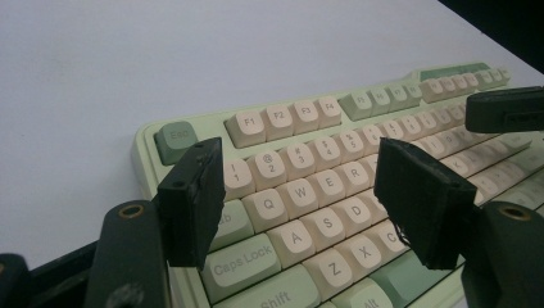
Give me the depth of the Esc key at (175,139).
1. 3.1 in
2. 5.2 in
=> 2
Is the spot at (268,17) in excess of 7 in from the lens?
1. Yes
2. No
=> 1
the camera and the spot at (443,221) less than 4 in apart?
1. Yes
2. No
=> 1
Is the spot at (350,282) nearer than 2.4 in to the camera or not?
1. Yes
2. No
=> 2
Find the distance between the spot at (409,102) and the camera.
1. 2.2 in
2. 8.3 in
3. 5.3 in
4. 3.4 in
=> 2
Depth reading at the spot at (288,22)?
1. 4.2 in
2. 7.2 in
3. 12.4 in
=> 3
In this picture, how far from the camera is the spot at (98,189)?
1. 5.8 in
2. 8.5 in
=> 1
